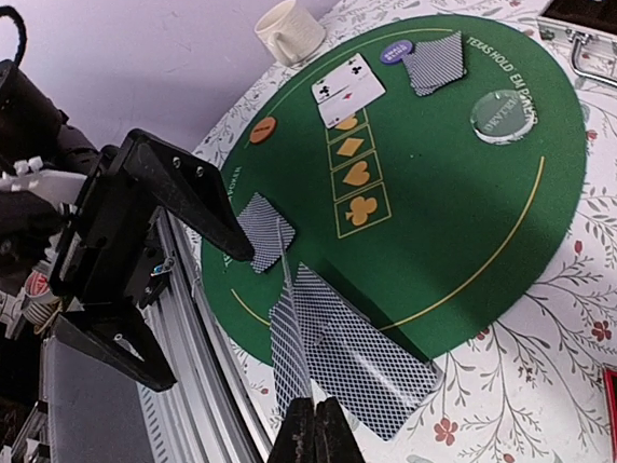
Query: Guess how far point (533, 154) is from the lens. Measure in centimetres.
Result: 26.0 centimetres
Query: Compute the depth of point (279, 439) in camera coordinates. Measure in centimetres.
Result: 7.2 centimetres
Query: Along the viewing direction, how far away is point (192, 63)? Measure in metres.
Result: 0.644 metres
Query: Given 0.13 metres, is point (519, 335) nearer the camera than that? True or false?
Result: false
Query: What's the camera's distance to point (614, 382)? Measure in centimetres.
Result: 15.6 centimetres
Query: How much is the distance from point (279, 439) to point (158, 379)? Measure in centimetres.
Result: 14.1 centimetres
